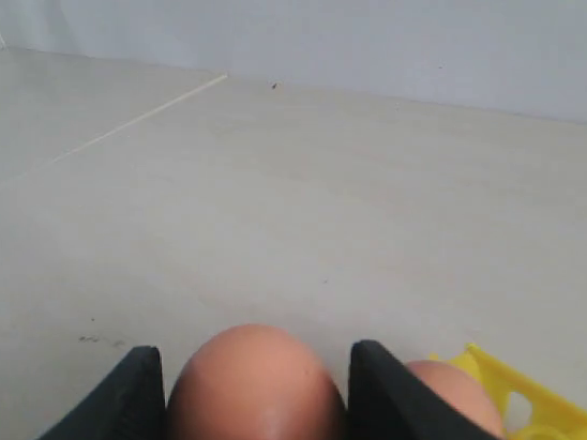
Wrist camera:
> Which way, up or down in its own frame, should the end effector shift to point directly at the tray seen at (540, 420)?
Down.
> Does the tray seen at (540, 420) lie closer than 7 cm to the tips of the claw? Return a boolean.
False
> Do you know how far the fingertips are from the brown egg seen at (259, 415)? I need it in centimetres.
1.7 cm.
